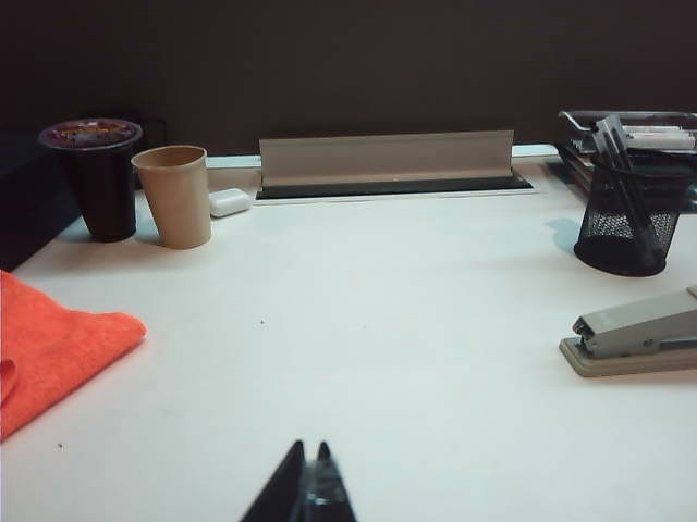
Input: How far laterally do the gripper fingers have to travel to be aligned with the stapler at pixel (x=638, y=336)?
A) 20.3 centimetres to the right B) 20.3 centimetres to the left
Output: A
Input: How much more must the gripper move forward for its fingers to be level with the stapler at pixel (x=638, y=336)?
A) 10.1 centimetres B) 21.5 centimetres
Output: B
